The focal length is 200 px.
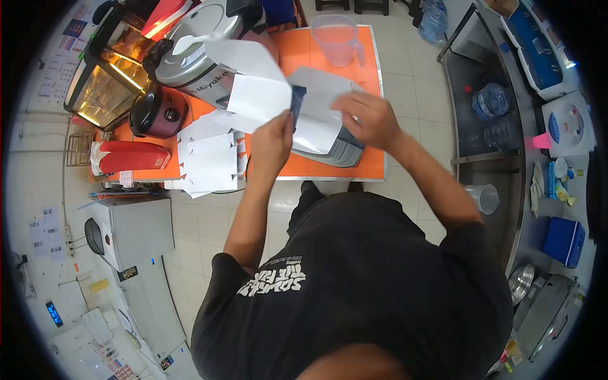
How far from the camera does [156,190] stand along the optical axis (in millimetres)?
1745

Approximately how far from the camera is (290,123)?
0.358 meters

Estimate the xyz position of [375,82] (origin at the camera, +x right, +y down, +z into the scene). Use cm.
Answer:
(26.0, -40.8, 58.7)

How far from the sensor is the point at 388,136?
0.271m

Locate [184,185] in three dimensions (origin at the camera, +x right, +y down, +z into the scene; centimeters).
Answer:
(-55.7, -4.5, 78.6)

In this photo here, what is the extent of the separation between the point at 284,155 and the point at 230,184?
45.5 centimetres

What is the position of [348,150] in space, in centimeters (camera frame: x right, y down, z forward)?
(13.2, -13.2, 55.7)

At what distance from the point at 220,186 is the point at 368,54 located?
79.3 cm

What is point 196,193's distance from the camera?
2.533ft

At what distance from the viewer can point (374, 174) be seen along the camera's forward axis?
0.630m

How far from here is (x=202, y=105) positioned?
1.186m

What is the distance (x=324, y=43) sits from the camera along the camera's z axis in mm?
585

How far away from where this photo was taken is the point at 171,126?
71.4 cm

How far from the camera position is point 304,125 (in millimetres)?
724
